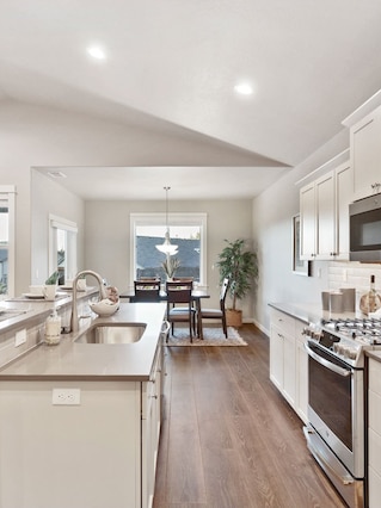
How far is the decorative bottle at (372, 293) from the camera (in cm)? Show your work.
Edges: (372, 274), (372, 312)
Actual span ≈ 29.2 cm
Span in pixels = 312 - 274 = 38 px
Focal length ≈ 390 px
Distance from the camera = focal length · actual span / span in pixels = 390 · 29.2 / 38 = 299.7 cm
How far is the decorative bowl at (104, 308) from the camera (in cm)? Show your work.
Edges: (91, 311), (119, 303)
Actual span ≈ 22.8 cm
Span in pixels = √((119 - 91)² + (311 - 303)²) = 29 px
Distance from the camera = focal length · actual span / span in pixels = 390 · 22.8 / 29 = 306.6 cm
